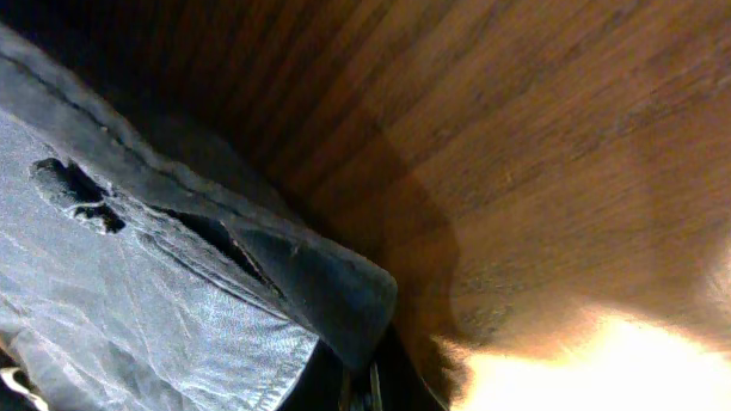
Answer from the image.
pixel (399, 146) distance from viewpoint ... 6.7 centimetres
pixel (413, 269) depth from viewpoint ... 8.2 centimetres
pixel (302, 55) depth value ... 6.7 centimetres
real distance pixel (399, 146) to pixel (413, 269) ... 2.8 centimetres
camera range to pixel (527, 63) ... 5.3 centimetres
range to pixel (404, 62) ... 6.0 centimetres
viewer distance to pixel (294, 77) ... 7.1 centimetres
